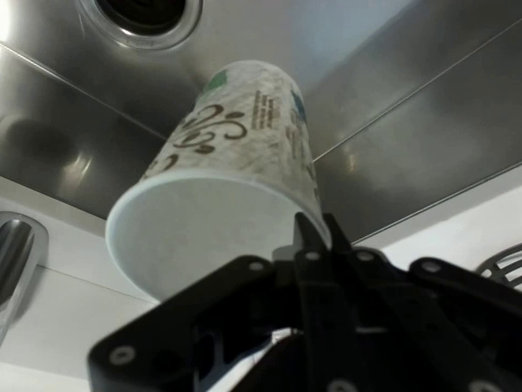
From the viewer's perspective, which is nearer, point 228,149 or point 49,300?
point 228,149

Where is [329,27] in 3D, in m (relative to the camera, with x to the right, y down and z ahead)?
(0.067, -0.166, 0.399)

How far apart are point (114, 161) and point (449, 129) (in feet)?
1.164

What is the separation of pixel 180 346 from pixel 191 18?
0.373 meters

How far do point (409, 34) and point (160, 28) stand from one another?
9.78 inches

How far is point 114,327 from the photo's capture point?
45.0cm

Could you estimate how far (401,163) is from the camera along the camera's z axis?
42.9cm

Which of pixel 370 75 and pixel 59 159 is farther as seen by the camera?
pixel 370 75

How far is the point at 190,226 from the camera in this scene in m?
0.206

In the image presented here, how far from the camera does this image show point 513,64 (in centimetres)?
38.5

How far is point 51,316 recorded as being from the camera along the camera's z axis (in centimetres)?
41.0

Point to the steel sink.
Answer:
(379, 136)

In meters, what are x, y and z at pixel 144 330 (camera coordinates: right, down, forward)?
(-0.027, 0.031, 0.091)

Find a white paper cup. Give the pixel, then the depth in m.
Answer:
(243,130), 0.156 m

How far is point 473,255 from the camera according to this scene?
381mm

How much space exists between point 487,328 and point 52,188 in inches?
14.70

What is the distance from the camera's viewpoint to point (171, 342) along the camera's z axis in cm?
8.8

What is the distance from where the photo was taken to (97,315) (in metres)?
0.442

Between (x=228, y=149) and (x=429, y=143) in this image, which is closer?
(x=228, y=149)
